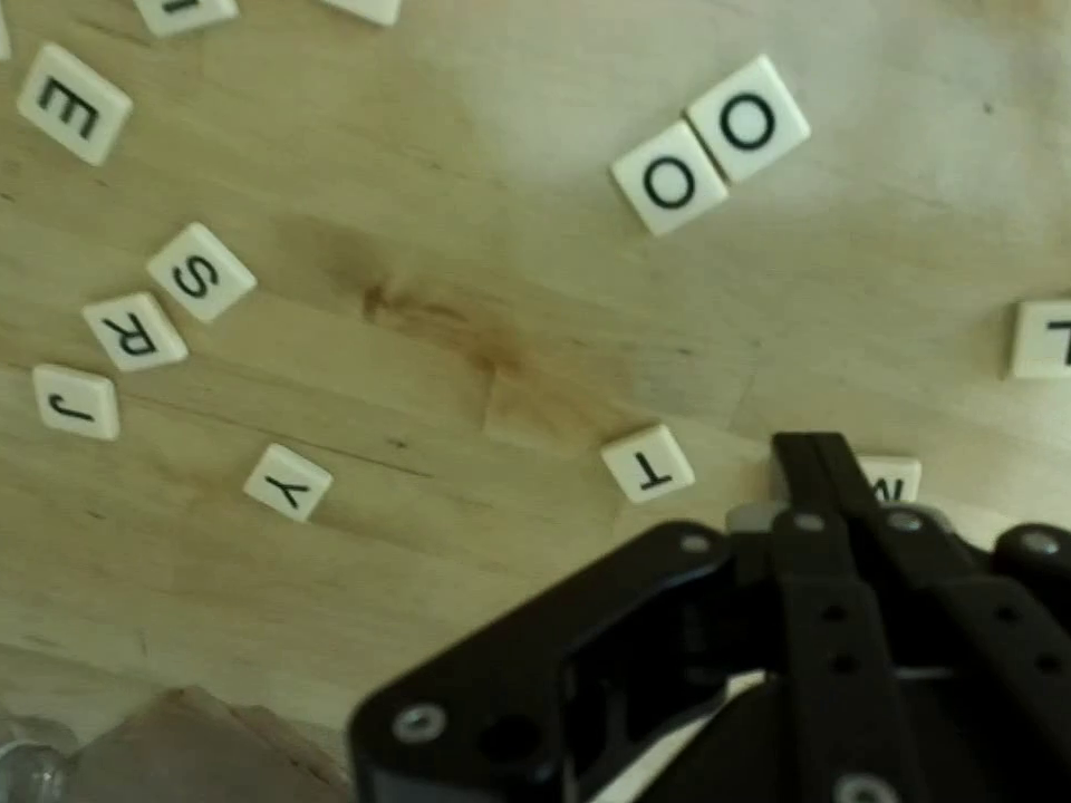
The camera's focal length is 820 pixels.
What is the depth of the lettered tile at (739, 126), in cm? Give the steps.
Real size ≈ 1.9 cm
Opposite edges: (707, 147), (790, 94)
Size in the image = √((790 − 707)² + (147 − 94)²) = 98 px
Depth = focal length × real size / size in the image = 820 × 1.9 / 98 = 15.9 cm
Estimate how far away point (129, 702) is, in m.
0.288
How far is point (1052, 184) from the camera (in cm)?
17.0
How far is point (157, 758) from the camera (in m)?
0.296
